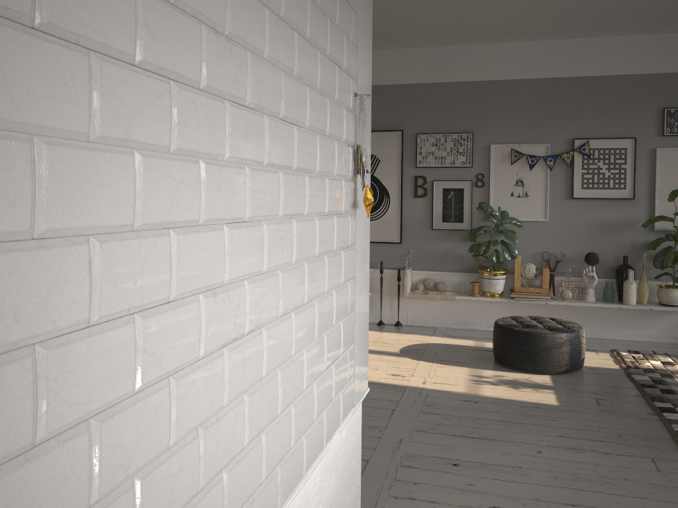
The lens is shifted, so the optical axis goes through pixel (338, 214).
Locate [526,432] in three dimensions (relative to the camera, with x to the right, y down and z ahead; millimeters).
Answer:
(1107, 1289, 3455)

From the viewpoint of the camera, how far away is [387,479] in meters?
2.85

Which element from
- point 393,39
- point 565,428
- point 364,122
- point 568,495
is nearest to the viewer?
point 364,122

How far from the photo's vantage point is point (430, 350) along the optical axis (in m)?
5.29

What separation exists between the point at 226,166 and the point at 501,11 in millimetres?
4560

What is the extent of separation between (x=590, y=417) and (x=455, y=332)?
7.83 ft

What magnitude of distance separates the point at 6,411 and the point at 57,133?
32 centimetres

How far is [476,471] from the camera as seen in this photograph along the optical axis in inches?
116

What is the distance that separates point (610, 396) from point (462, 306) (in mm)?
2232

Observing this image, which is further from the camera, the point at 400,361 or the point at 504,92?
the point at 504,92

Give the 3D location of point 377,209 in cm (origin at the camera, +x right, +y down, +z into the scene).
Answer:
(42, -5, 644)

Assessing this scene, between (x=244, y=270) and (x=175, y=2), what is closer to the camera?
(x=175, y=2)

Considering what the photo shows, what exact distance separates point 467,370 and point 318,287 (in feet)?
11.1

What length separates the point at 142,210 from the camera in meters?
0.86

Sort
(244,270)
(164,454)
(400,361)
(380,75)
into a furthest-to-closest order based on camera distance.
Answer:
(380,75), (400,361), (244,270), (164,454)

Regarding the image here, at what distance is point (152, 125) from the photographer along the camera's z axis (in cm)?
88

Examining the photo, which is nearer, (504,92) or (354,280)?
(354,280)

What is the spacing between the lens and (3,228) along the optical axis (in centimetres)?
62

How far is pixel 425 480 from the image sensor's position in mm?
2848

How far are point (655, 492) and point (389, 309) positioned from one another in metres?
3.82

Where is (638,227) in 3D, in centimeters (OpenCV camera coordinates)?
(295, 13, 577)

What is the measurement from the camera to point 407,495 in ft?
8.88

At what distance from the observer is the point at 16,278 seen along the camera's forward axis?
0.64 meters
